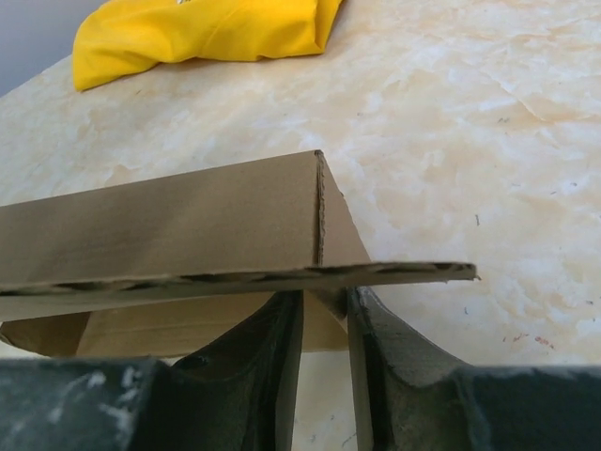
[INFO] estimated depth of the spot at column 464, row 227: 0.21 metres
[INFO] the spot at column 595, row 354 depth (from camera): 0.16 metres
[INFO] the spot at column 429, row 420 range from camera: 0.05 metres
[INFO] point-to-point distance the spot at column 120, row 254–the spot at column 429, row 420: 0.13 metres
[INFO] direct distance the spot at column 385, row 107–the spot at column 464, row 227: 0.12 metres
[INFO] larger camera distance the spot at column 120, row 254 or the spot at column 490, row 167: the spot at column 490, row 167
